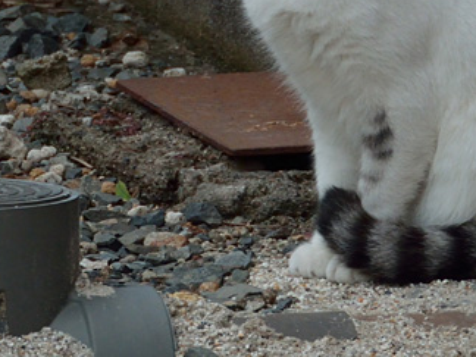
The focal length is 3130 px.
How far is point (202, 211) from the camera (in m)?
7.410
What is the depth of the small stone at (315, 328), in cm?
564.5
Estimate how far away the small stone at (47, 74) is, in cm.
990.6
